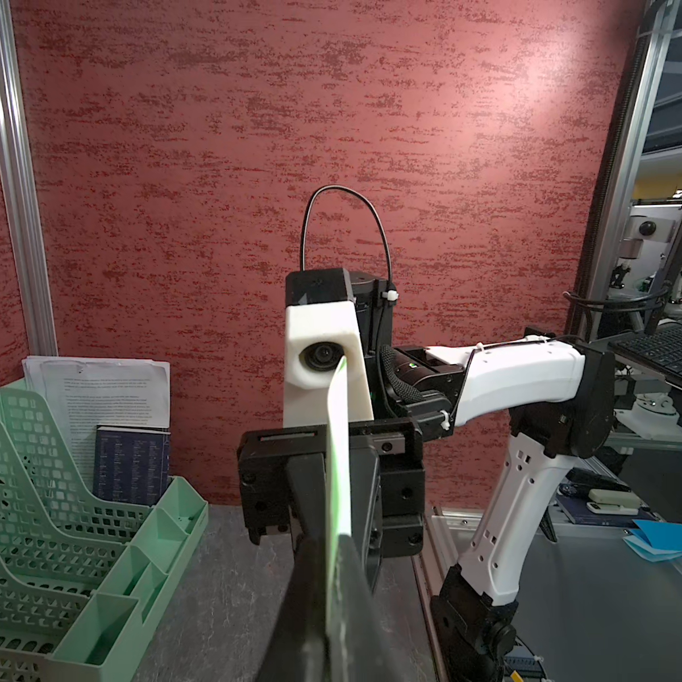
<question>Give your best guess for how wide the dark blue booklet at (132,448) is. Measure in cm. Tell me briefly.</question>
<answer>Measured across, the dark blue booklet at (132,448) comes to 13 centimetres.</answer>
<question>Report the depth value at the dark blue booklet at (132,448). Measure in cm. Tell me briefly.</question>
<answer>Looking through the camera, the dark blue booklet at (132,448) is about 70 centimetres away.</answer>
